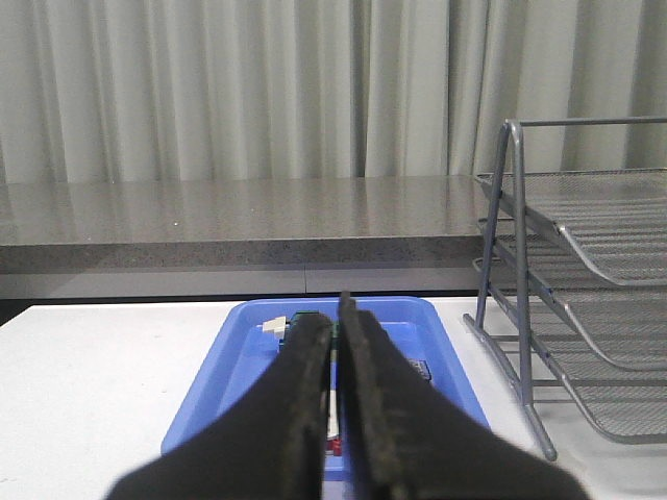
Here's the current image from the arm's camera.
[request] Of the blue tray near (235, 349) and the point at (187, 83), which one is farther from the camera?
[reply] point at (187, 83)
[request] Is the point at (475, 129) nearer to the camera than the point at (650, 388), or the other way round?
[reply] point at (650, 388)
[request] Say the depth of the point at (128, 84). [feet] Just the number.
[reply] 4.1
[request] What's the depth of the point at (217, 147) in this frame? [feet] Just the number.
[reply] 4.3
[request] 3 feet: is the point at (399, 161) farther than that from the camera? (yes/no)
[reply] yes
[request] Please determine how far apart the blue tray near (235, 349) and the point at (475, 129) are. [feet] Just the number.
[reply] 2.9
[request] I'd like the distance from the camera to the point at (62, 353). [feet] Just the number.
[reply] 2.0
